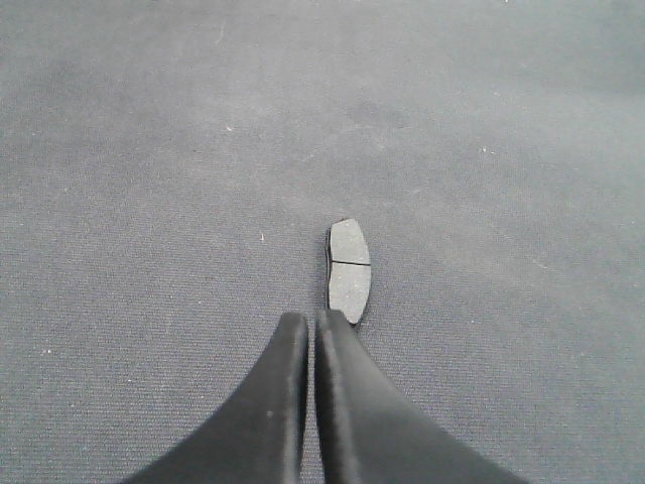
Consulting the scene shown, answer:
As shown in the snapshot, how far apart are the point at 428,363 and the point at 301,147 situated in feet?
0.802

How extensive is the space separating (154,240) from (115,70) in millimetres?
250

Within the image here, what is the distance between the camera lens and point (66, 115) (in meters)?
0.487

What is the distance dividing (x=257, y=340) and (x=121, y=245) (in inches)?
5.12

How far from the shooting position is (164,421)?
12.44 inches

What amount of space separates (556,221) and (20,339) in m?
0.470

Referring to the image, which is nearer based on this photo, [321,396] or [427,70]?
[321,396]

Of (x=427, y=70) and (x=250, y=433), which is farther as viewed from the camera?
(x=427, y=70)

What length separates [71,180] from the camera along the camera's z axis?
0.428 m

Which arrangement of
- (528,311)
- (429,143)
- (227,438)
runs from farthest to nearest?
(429,143), (528,311), (227,438)

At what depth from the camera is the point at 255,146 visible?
493mm

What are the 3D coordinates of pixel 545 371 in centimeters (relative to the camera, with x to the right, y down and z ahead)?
(18.0, 11.6, 38.3)

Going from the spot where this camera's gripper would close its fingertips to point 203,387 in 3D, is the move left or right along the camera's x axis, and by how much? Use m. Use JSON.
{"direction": "left", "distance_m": 0.072}

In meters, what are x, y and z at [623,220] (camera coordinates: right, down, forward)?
(0.321, 0.001, 0.512)

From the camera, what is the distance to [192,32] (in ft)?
2.004

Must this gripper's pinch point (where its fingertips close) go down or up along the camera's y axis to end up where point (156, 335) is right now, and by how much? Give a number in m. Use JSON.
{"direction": "down", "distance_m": 0.049}

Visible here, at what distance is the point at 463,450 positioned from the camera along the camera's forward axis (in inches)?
2.51

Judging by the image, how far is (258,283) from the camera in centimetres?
39.1

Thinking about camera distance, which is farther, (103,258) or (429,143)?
(429,143)

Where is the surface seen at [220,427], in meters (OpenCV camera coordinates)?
(-0.013, 0.030, 0.073)

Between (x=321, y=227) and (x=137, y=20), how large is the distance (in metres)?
0.378

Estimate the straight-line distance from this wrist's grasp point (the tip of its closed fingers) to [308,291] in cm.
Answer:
27.4

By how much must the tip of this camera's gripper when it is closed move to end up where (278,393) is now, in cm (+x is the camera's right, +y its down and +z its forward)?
(-0.5, -0.2, -4.1)

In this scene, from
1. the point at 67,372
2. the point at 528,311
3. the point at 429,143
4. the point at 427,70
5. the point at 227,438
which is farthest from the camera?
the point at 427,70

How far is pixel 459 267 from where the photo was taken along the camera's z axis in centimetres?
43.5

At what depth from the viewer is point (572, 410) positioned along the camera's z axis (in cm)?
36.5

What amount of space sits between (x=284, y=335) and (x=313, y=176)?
0.376 m
